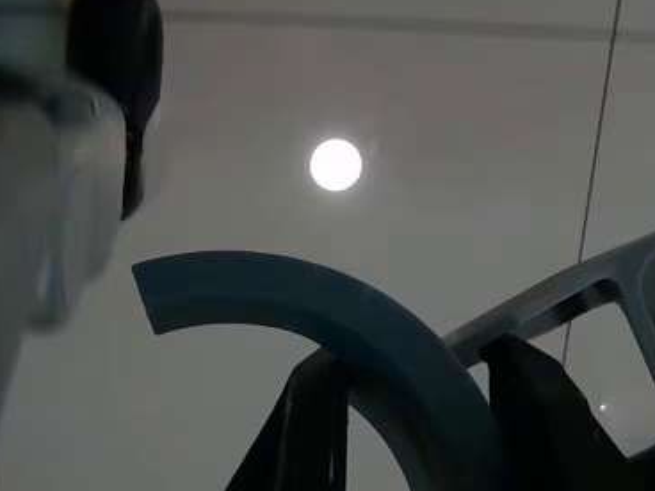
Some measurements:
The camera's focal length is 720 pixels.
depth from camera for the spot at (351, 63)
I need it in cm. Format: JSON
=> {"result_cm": 63.7}
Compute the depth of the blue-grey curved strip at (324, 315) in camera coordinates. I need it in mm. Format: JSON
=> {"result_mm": 93}
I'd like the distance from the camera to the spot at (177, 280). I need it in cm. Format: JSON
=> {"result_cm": 9.4}
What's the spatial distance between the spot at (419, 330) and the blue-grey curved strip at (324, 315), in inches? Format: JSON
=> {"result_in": 0.5}
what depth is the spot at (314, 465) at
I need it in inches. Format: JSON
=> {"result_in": 3.1}
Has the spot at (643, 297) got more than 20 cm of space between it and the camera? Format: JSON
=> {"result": false}
